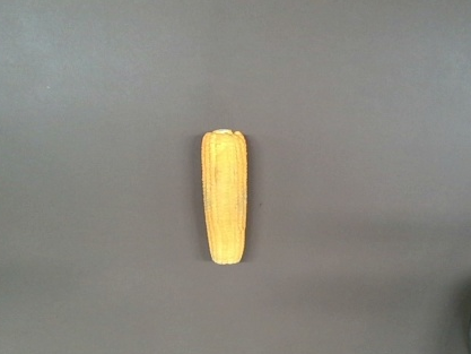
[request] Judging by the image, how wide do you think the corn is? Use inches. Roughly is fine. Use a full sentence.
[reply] The breadth of the corn is about 2 inches.
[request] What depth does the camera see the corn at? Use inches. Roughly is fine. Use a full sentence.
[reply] In this image, the depth of the corn is roughly 19 inches.
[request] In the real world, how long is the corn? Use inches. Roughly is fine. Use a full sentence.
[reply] From one end to the other, the corn is roughly 6 inches.
